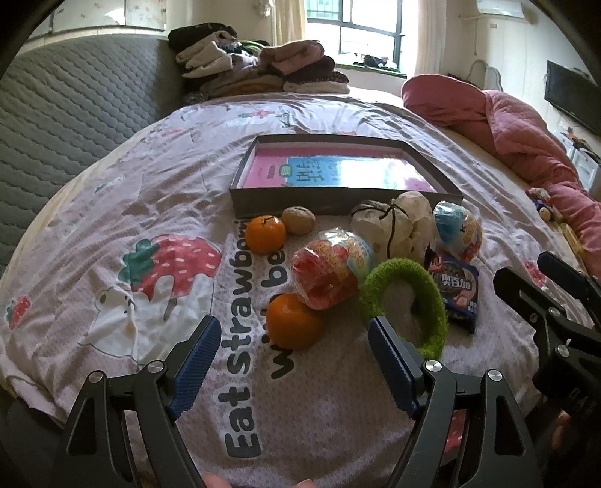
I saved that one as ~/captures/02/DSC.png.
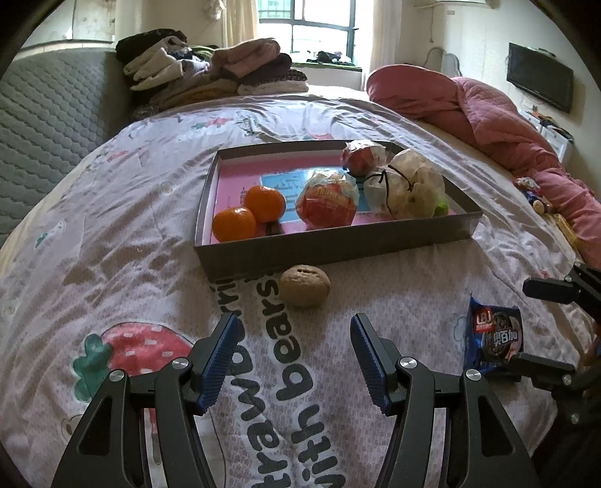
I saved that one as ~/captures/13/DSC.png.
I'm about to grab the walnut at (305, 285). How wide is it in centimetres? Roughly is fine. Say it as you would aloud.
three centimetres

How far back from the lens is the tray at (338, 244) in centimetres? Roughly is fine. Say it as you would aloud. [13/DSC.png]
eighteen centimetres

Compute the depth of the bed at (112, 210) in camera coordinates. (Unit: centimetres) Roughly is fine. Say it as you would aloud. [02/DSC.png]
twenty-seven centimetres

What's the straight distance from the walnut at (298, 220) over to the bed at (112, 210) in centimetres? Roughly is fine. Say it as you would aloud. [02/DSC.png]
thirty centimetres

